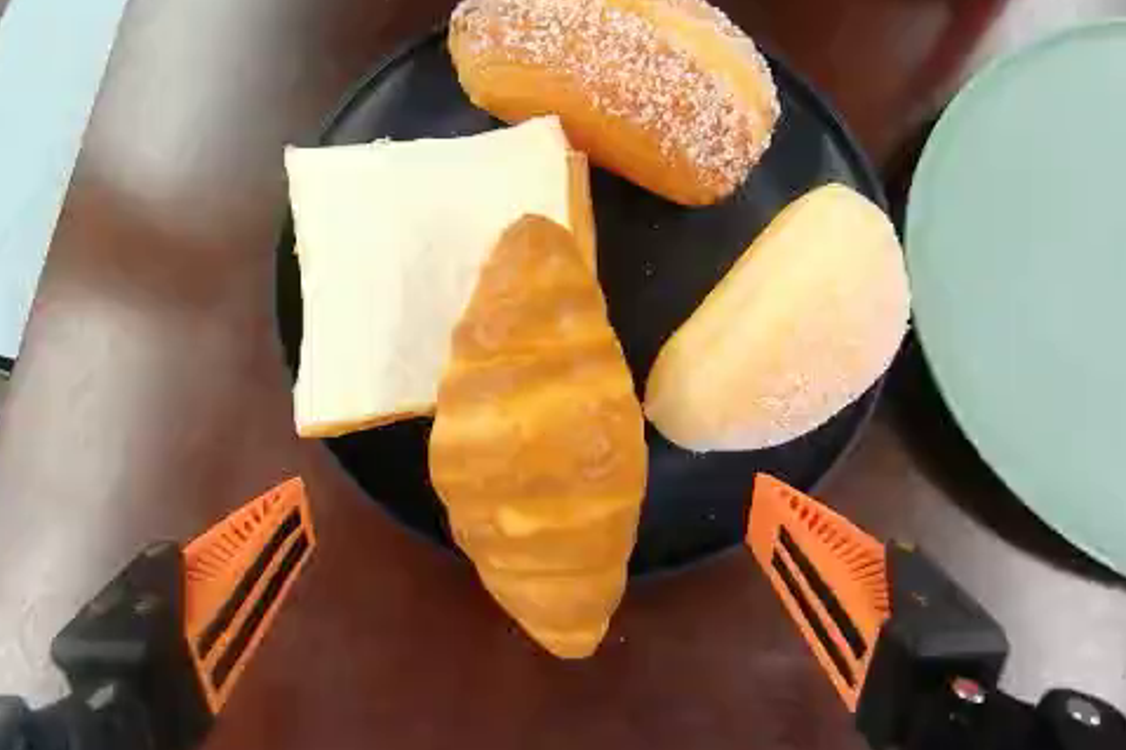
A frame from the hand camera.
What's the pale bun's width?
Just about 2.5 inches.

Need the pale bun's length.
close to 4.1 inches

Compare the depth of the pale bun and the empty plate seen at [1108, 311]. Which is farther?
The empty plate is farther.

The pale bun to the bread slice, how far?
The distance is about 5.7 inches.

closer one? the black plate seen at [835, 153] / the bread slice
The bread slice is closest.

